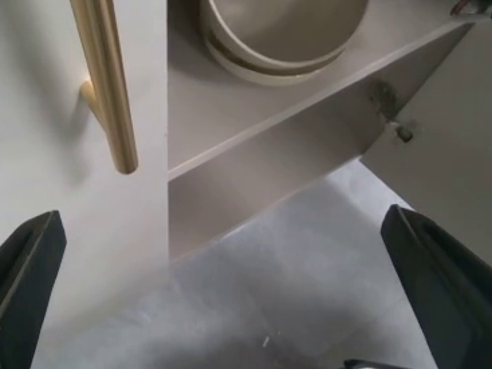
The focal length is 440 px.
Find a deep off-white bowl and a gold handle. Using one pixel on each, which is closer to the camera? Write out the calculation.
Deep off-white bowl: pixel (284, 34), depth ≈ 42.8 cm
Gold handle: pixel (103, 91), depth ≈ 15.7 cm
Comparison: 15.7 < 42.8
Closer to the camera: gold handle
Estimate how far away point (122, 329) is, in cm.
72.9
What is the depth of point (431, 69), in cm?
54.3
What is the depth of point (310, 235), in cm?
78.6
